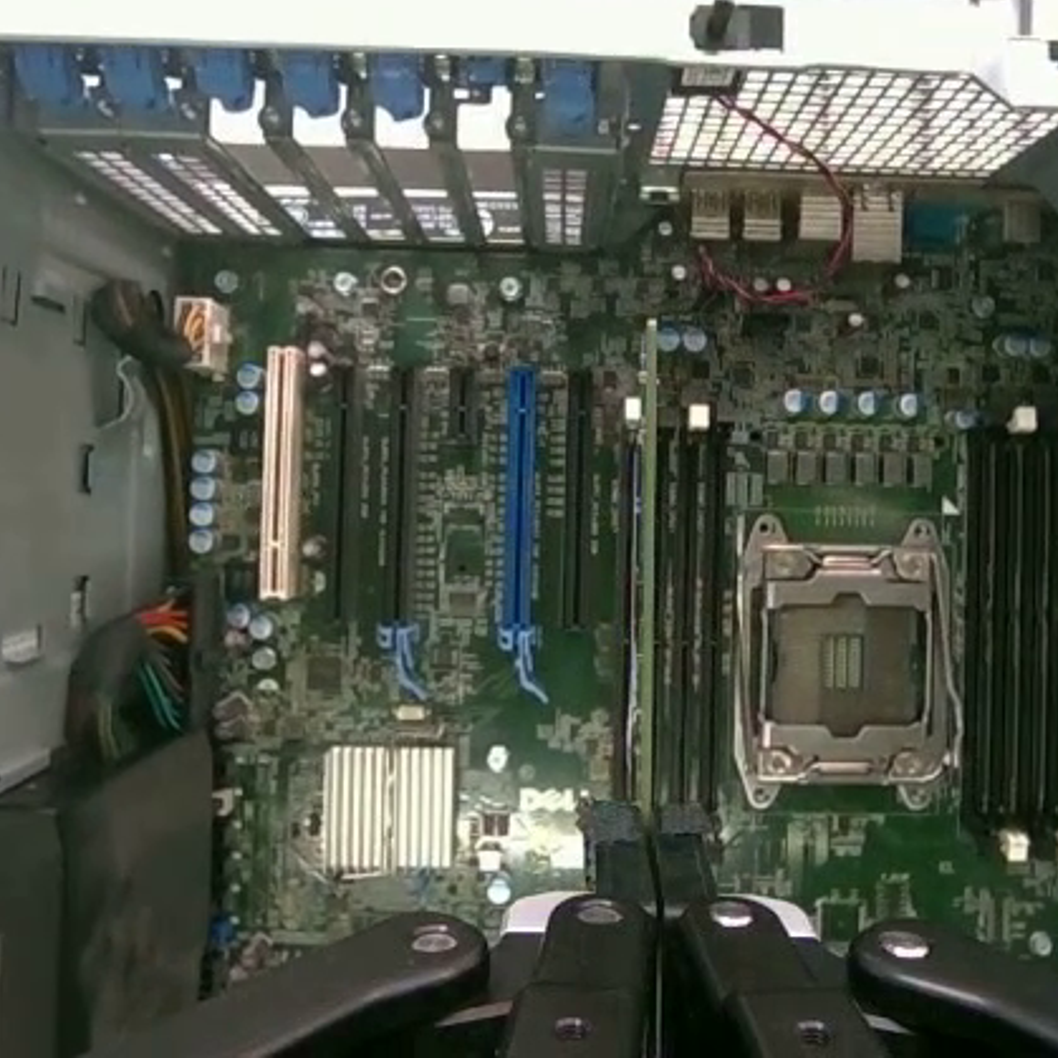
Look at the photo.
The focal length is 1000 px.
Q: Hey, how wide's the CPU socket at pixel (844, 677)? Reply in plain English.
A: The estimated width of the CPU socket at pixel (844, 677) is 7.7 cm.
